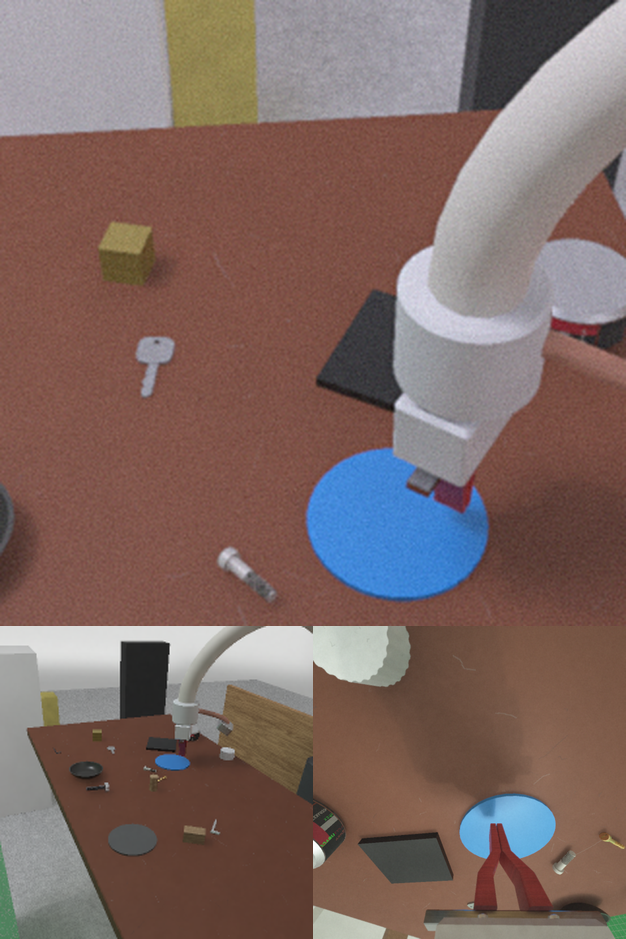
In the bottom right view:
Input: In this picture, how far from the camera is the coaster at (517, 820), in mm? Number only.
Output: 144
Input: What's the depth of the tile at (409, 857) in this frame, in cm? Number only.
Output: 17.5
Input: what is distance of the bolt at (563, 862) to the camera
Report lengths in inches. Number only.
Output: 6.9
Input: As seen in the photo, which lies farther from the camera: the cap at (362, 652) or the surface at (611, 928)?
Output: surface at (611, 928)
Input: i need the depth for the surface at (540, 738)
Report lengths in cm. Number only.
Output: 10.6
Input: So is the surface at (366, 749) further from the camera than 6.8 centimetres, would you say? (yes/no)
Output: Yes.
